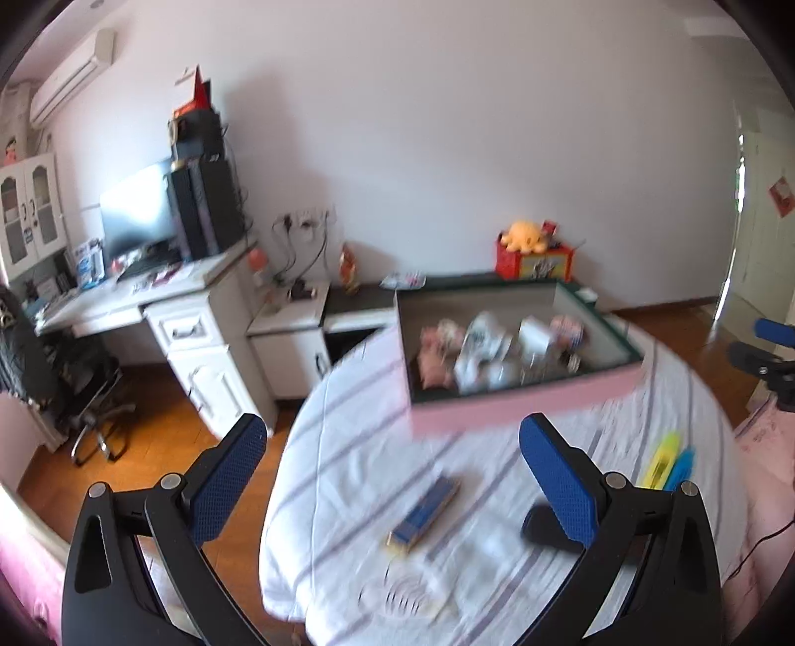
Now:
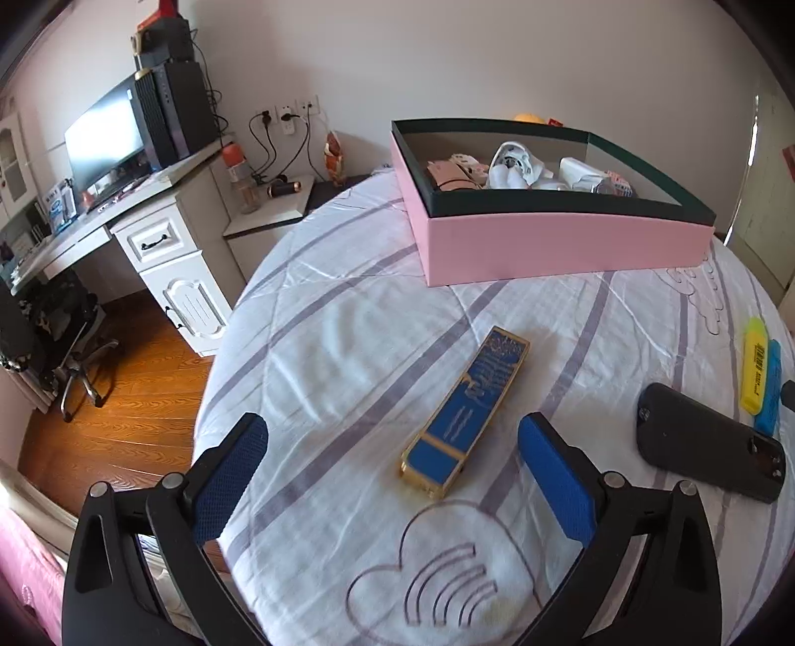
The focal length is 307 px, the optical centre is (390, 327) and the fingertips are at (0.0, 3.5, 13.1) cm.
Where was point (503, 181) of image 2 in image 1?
[463, 372]
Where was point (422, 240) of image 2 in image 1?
[408, 411]
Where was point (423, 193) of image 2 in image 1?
[409, 383]
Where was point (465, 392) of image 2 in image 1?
[424, 504]
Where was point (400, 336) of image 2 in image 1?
[392, 472]
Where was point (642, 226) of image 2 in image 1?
[572, 384]
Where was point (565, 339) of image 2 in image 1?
[489, 475]
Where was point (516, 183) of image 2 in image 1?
[471, 373]
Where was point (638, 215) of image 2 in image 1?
[568, 379]
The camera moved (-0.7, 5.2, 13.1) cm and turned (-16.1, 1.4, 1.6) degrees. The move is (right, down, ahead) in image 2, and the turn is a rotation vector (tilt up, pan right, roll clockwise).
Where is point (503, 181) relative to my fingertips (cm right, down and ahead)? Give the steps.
Match in image 1: (463, 372)
Lens distortion: too large to triangulate
Depth by eye ≈ 17.3 cm
Right of the camera ≈ 7.3 cm
Down from the camera ≈ -9.5 cm
From the fingertips = (right, down, depth) - fingertips = (7.3, -9.5, 17.3) - (0.0, 3.5, 13.1) = (7.3, -13.0, 4.2) cm
Between the fingers? no
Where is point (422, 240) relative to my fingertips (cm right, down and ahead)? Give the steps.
Match in image 1: (408, 411)
Lens distortion: too large to triangulate
Depth by eye ≈ 18.2 cm
Right of the camera = (x - centre x) * depth / focal length = (422 - 390) * 18.2 / 307 = 1.9 cm
Down from the camera = (y - centre y) * depth / focal length = (240 - 327) * 18.2 / 307 = -5.2 cm
From the fingertips = (right, down, depth) - fingertips = (1.9, -5.2, 18.2) - (0.0, 3.5, 13.1) = (1.9, -8.7, 5.1) cm
Between the fingers? no
